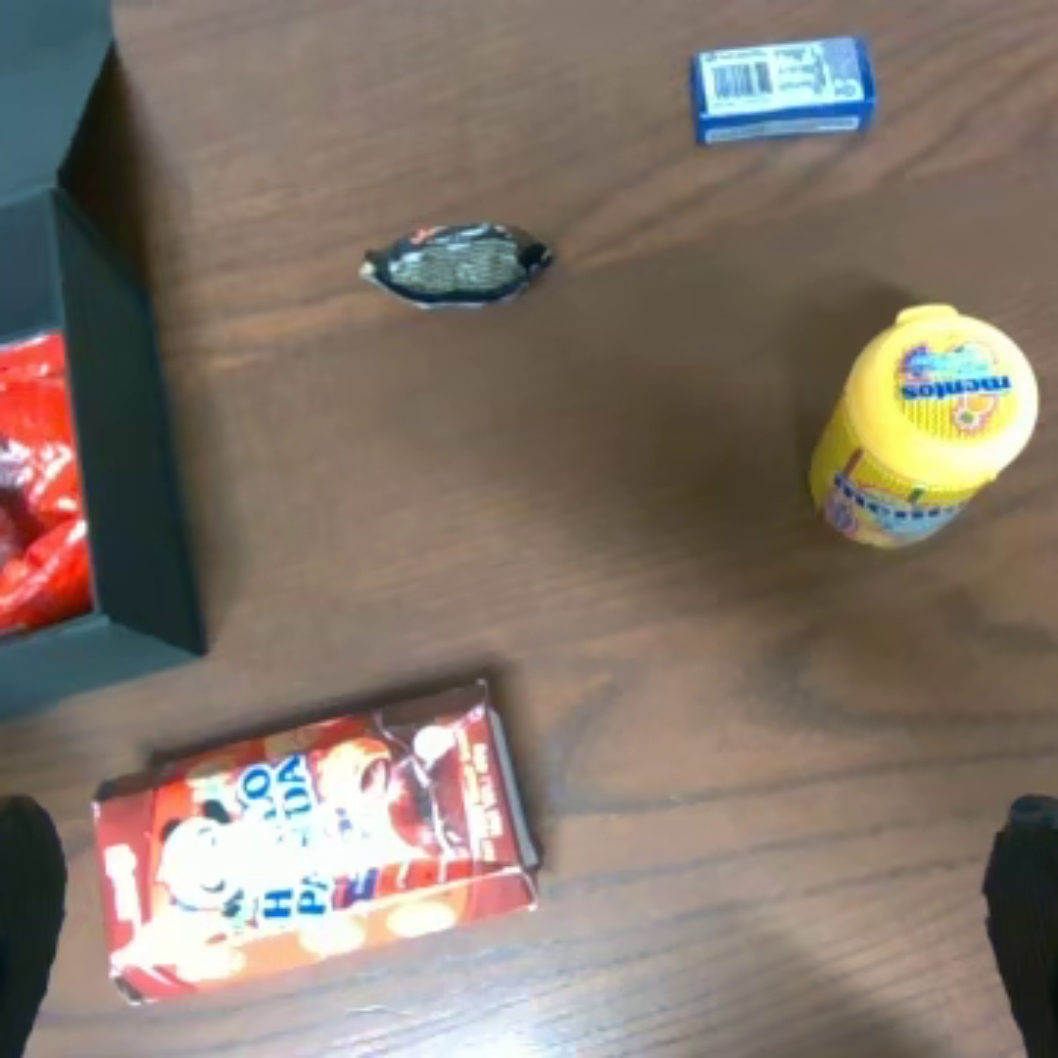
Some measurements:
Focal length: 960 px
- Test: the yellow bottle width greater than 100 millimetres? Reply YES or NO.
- NO
